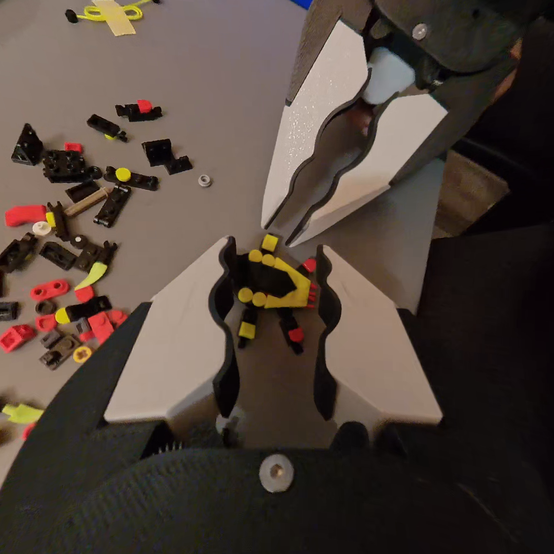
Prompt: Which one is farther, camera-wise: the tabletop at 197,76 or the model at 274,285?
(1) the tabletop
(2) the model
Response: (1) the tabletop

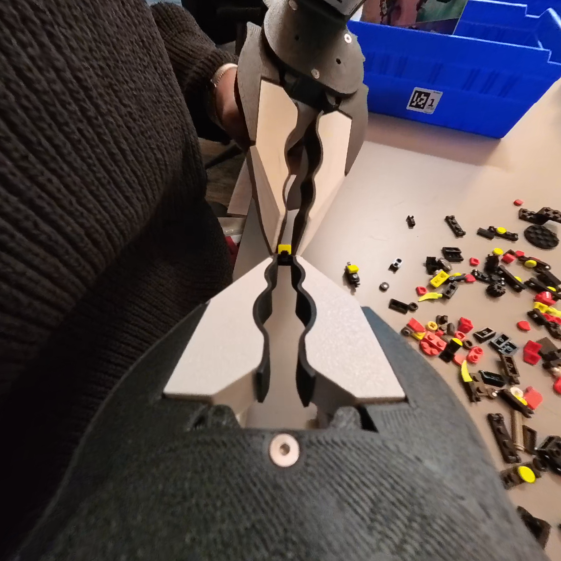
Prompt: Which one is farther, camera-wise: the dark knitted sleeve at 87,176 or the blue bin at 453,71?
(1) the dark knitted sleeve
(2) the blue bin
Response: (2) the blue bin

